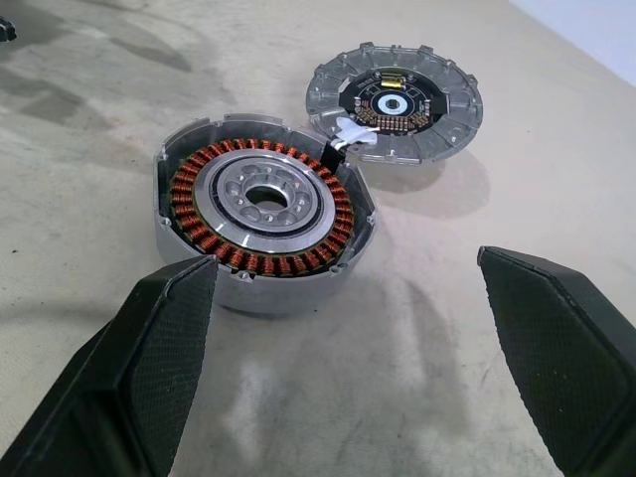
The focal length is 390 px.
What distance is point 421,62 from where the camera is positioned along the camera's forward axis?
0.716 feet

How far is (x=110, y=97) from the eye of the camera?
223mm

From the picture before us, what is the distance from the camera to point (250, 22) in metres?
0.31

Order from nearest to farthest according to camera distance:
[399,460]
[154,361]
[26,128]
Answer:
[154,361] → [399,460] → [26,128]

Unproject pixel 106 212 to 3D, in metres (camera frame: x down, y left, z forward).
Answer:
(-0.012, 0.092, 0.174)

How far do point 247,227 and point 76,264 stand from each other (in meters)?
0.07

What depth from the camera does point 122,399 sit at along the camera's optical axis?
5.7cm

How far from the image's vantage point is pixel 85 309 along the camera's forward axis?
0.476ft

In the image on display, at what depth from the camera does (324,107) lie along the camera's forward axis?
0.668 feet

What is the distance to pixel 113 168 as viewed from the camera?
0.629 feet

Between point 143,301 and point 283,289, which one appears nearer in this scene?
point 143,301

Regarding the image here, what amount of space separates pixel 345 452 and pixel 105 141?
185 millimetres

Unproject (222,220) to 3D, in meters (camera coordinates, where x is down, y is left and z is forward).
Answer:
(-0.007, 0.035, 0.151)

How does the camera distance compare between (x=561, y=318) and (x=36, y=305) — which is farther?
(x=36, y=305)

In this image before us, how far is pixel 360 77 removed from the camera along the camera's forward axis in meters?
0.22

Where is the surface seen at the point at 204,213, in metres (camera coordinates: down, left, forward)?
(-0.010, 0.042, 0.151)

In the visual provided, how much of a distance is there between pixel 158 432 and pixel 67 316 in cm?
9.9

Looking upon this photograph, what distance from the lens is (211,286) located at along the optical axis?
0.10 meters

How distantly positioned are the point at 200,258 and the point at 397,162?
0.403 feet

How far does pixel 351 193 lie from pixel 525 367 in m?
0.12

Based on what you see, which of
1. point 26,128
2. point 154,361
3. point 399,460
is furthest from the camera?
point 26,128

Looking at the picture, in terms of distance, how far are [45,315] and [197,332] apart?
9.0 centimetres

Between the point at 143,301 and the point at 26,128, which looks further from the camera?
the point at 26,128
